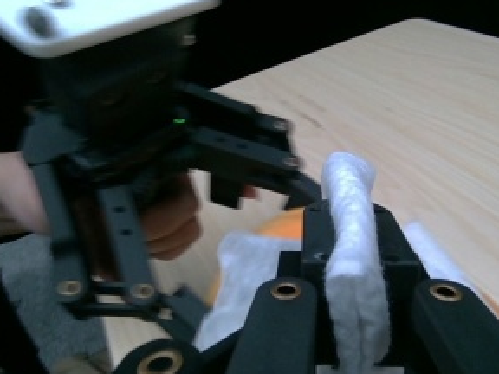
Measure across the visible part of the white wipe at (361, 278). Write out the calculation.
Actual size ≈ 1.1 cm
Edges: (326, 282), (381, 276)
Size in pixels = √((381 − 326)² + (282 − 276)²) = 55 px
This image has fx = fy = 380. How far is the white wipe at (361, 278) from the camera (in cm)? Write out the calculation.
Depth = focal length × actual size / size in pixels = 380 × 1.1 / 55 = 7.6 cm
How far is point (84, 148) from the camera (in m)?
0.146
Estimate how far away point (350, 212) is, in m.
0.085
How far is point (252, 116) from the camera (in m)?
0.185
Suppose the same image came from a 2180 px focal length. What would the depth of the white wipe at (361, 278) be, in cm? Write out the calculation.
Depth = focal length × actual size / size in pixels = 2180 × 1.1 / 55 = 43.6 cm
